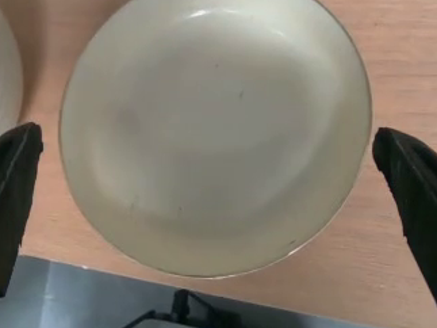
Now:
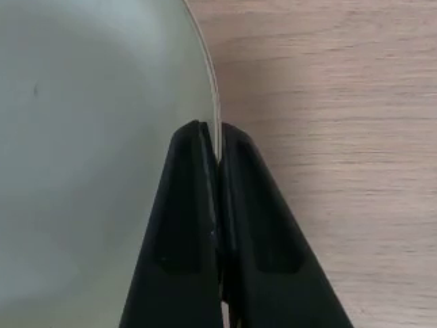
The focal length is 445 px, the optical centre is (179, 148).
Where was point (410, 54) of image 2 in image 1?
out of view
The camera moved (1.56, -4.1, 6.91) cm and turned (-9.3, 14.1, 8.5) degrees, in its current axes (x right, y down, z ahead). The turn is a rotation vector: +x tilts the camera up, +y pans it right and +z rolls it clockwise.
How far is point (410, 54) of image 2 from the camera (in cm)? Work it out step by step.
Match in image 1: out of view, so can't triangulate
Depth ≈ 12.6 cm
